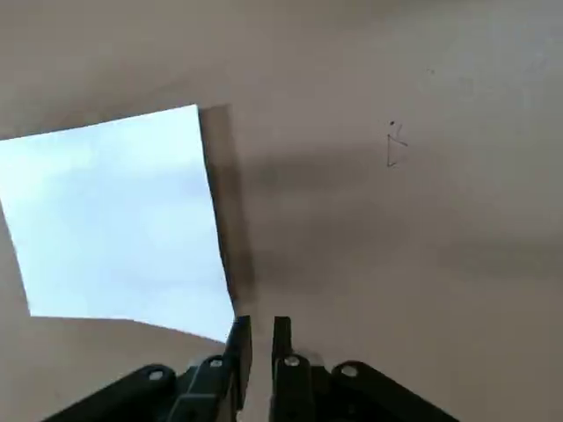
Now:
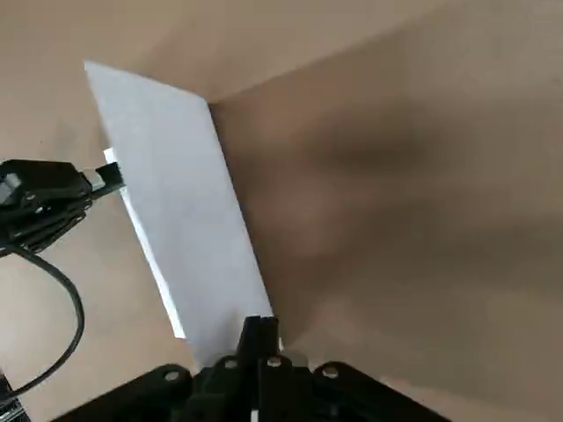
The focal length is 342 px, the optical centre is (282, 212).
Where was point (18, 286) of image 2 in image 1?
out of view
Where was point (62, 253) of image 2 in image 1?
out of view
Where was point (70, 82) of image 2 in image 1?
out of view
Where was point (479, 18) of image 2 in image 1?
[236, 122]
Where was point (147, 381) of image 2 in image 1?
on the gripper
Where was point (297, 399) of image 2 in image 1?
on the gripper
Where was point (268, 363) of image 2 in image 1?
on the gripper
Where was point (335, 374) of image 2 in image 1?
on the gripper
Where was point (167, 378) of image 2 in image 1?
on the gripper
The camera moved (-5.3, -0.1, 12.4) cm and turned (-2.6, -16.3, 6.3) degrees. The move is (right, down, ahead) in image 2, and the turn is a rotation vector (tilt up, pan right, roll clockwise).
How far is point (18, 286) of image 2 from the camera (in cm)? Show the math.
Same point in image 1: out of view, so can't triangulate
Depth by eye ≈ 59.9 cm
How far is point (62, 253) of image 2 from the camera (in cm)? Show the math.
Same point in image 1: out of view, so can't triangulate
Depth by eye ≈ 44.5 cm
